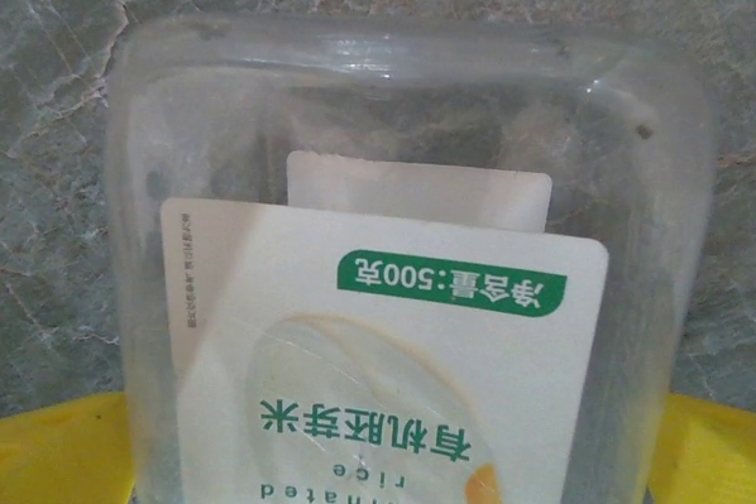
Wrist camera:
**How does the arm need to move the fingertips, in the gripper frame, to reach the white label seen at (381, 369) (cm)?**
Left 0.1 cm, up 2.3 cm, back 1.3 cm.

